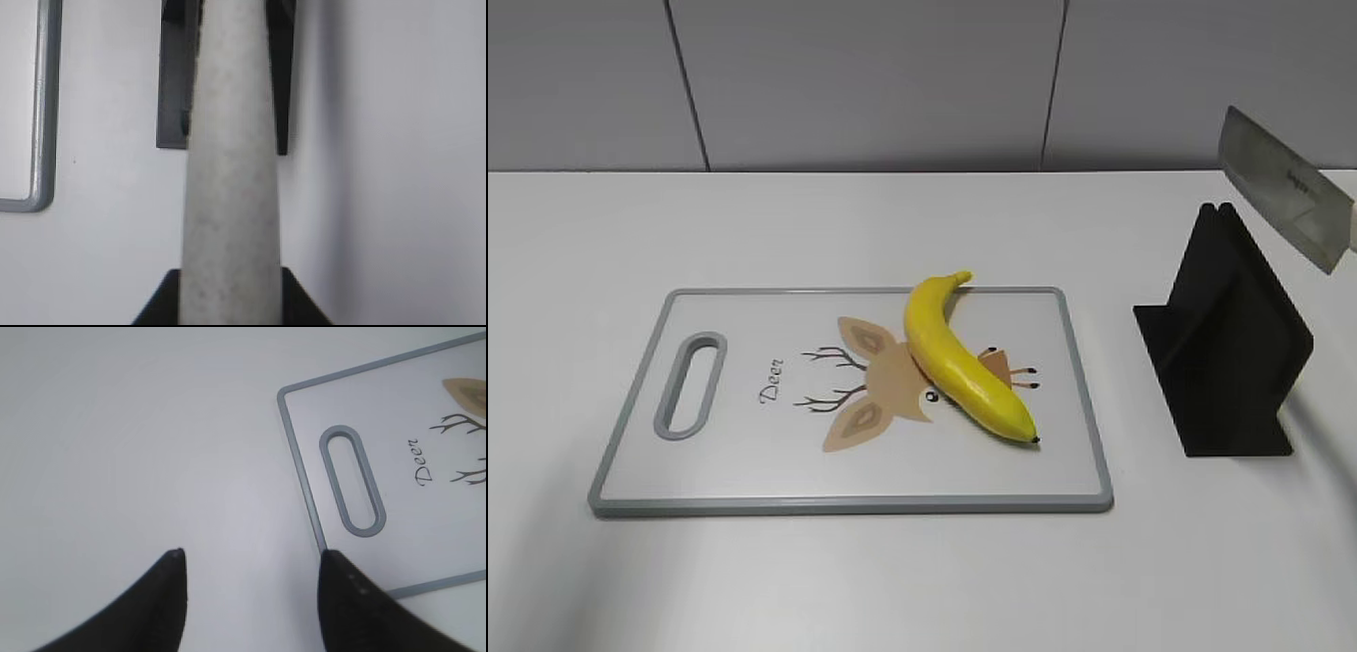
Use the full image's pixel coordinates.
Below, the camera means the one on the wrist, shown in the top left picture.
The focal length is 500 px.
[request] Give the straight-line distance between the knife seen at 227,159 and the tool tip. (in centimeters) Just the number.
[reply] 4.8
